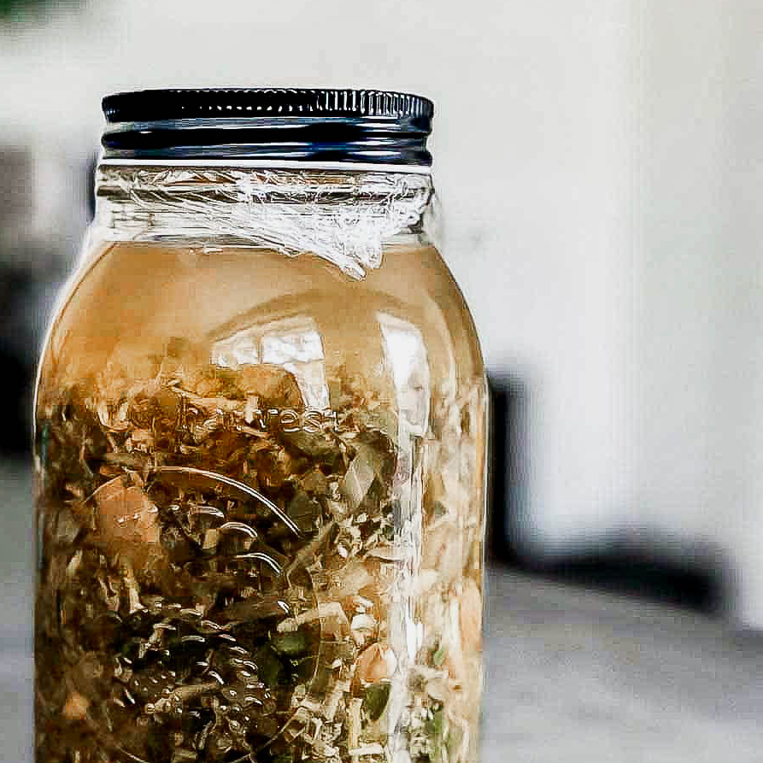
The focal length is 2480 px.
distance from camera to the glass jar at (261, 534):
0.52 m.
the black metal lid at (268, 126) distance from the plastic wrap at (268, 207):
0.02 m.
the spot at pixel (421, 522) observed depth:
0.54 m.
depth at the black metal lid at (268, 126):
0.52 m.
camera depth of the plastic wrap at (268, 207):
0.54 m.
